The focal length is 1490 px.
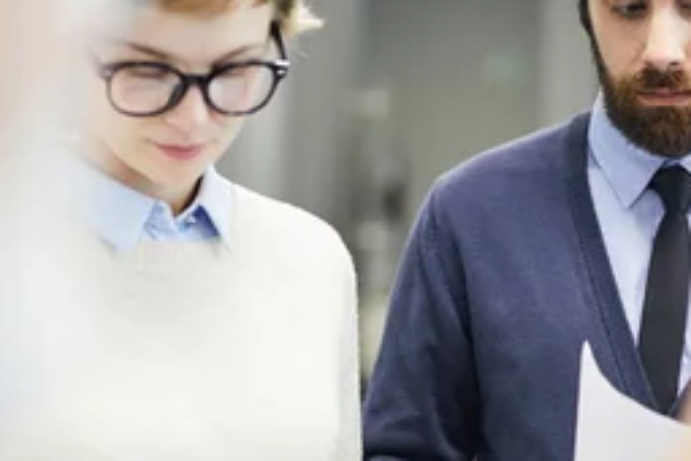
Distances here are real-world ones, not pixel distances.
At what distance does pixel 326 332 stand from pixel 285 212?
16 cm

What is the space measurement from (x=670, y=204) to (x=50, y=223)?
119cm

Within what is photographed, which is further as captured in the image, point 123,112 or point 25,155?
point 123,112

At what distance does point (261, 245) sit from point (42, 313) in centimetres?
105

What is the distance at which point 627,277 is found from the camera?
1609 millimetres

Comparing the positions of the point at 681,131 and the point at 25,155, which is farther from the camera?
the point at 681,131

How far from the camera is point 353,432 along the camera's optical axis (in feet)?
5.12

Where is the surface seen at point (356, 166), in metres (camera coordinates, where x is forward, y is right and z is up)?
(6.12, 0.05, 0.26)

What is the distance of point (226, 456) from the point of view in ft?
4.68

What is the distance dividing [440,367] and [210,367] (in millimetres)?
292

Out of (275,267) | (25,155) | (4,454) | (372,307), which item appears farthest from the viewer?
(372,307)

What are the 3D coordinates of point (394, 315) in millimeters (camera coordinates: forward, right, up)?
(1681, 55, -96)

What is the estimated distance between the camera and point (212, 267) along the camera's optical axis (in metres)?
1.53

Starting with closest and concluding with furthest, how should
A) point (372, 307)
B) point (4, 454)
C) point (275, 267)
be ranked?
point (4, 454), point (275, 267), point (372, 307)

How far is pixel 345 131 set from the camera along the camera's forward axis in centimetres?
617

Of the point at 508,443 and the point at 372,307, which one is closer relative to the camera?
the point at 508,443

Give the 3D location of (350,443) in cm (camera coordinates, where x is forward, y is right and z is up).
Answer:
(156, 1, -22)

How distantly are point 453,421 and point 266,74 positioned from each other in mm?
449

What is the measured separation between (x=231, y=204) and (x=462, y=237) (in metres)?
0.26

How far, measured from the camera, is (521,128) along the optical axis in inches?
252

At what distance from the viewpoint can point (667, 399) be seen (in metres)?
1.54

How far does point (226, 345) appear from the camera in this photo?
4.89 ft

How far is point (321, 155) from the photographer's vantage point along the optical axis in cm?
614
